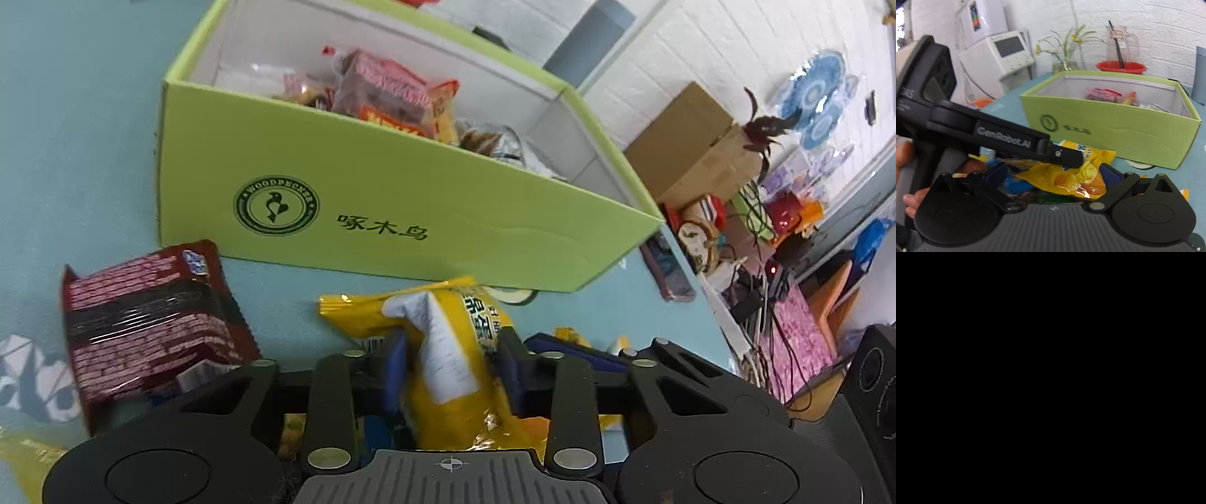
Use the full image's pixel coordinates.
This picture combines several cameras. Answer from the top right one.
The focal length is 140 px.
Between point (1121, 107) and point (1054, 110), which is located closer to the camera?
point (1121, 107)

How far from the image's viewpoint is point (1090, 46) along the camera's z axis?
0.544 metres

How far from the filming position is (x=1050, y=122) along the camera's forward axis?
0.240 m

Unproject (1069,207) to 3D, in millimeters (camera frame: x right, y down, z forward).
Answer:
(6, 34, 56)

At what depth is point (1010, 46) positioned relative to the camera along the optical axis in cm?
60.8

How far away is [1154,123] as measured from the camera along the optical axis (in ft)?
0.469

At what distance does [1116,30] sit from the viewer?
366mm

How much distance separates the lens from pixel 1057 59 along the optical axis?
0.531m

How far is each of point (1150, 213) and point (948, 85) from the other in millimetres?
197

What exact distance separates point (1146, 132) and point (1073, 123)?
0.106 meters

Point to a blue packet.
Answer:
(1016,184)

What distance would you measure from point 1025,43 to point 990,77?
0.857 feet

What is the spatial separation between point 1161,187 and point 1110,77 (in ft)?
0.882

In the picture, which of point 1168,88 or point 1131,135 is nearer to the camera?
point 1131,135

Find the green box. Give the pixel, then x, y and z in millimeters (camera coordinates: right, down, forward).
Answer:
[1119,132], at (83, 4, 179)

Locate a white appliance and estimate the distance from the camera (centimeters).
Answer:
(1004, 56), 58.8 centimeters

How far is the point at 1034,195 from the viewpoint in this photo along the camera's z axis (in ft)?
0.502

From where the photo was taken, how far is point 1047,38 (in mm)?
617

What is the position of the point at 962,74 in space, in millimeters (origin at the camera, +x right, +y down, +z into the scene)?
(-686, -403, 836)

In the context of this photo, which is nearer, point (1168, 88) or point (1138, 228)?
point (1138, 228)
